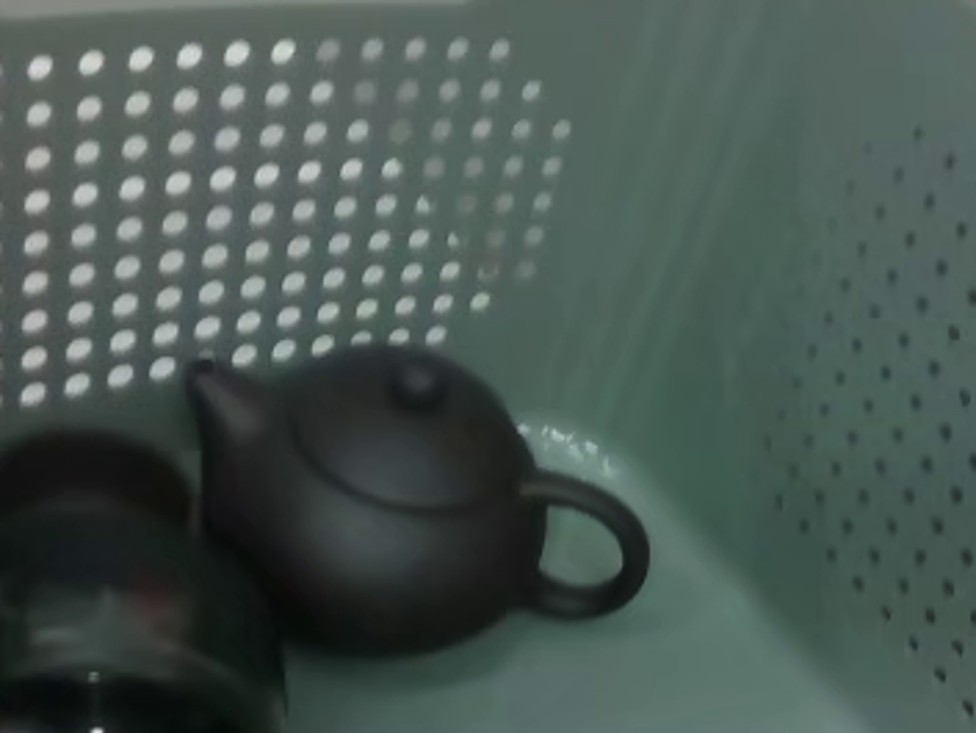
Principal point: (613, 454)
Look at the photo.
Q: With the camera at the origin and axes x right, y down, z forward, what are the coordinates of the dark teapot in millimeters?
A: (-52, 7, 370)
